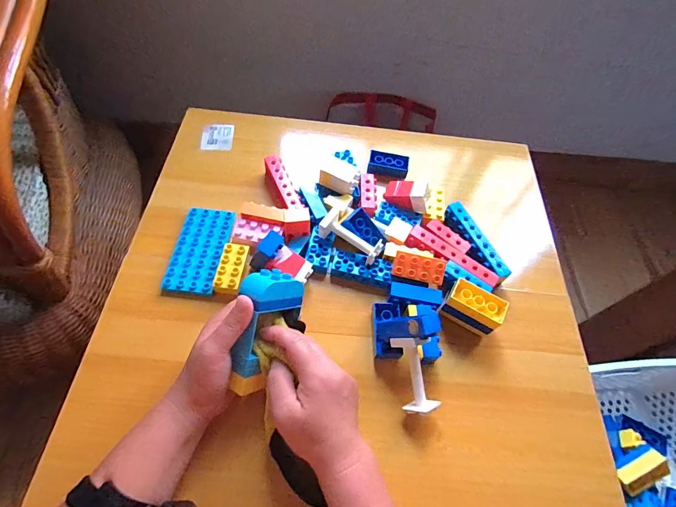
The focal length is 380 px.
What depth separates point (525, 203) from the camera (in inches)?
24.31

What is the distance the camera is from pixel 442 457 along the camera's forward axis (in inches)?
15.94

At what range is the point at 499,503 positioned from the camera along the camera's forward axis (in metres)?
0.392

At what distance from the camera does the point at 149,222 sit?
51.6cm

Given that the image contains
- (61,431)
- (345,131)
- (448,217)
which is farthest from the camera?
(345,131)

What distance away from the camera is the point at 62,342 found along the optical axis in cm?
62.9

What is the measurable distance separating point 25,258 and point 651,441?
975 millimetres

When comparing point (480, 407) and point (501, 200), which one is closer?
point (480, 407)

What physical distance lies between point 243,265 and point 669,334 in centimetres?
81.8

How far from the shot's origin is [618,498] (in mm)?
392

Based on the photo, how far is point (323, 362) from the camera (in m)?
0.359

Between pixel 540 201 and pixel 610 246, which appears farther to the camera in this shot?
pixel 610 246

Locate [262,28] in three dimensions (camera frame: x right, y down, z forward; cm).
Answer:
(-20.6, -61.1, 101.9)

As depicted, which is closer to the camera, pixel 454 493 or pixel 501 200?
pixel 454 493

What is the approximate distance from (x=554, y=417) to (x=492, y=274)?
0.179 meters

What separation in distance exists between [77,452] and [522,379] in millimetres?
498

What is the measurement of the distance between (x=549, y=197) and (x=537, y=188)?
1.005 meters

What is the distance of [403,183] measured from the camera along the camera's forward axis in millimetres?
549

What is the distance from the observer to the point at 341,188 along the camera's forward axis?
1.769ft

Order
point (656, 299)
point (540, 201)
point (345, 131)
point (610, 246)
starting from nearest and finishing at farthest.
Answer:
point (540, 201), point (345, 131), point (656, 299), point (610, 246)

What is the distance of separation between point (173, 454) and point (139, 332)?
6.25 inches

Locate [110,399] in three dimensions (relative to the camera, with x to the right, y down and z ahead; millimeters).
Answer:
(-245, 157, 403)

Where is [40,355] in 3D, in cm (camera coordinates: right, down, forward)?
(-48.7, 16.7, 61.5)
